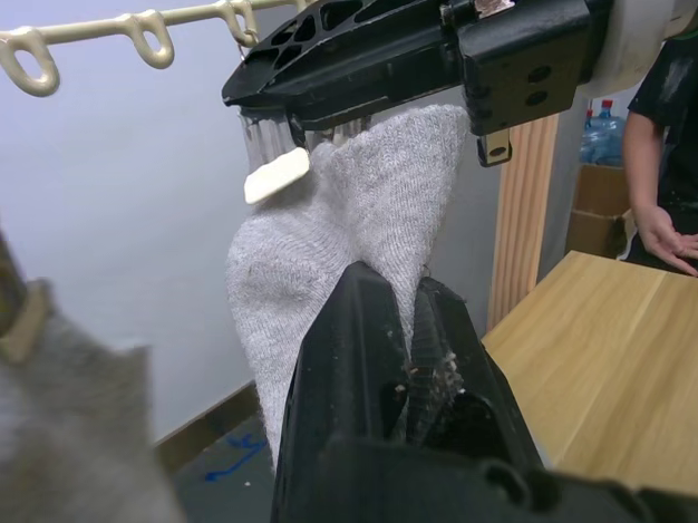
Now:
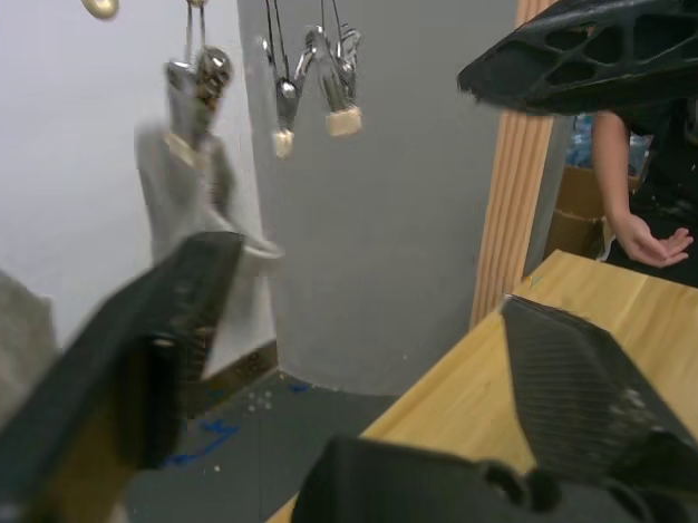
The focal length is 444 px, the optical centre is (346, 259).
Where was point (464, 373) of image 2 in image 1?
hidden
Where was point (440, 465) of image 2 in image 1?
on the gripper
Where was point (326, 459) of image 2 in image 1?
on the gripper
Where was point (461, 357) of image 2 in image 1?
hidden
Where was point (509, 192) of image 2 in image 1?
[517, 196]
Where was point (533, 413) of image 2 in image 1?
on the gripper
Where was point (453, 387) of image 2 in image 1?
hidden
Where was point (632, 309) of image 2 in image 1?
[650, 306]
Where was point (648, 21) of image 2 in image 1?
moved
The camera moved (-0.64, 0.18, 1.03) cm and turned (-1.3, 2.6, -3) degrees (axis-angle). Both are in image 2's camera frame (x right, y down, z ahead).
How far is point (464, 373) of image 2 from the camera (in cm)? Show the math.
Same point in image 1: hidden, so can't triangulate
Depth: about 34.8 cm
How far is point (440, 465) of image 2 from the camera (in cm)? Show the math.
Same point in image 1: it moves with the camera, so can't triangulate
Depth: about 5.3 cm
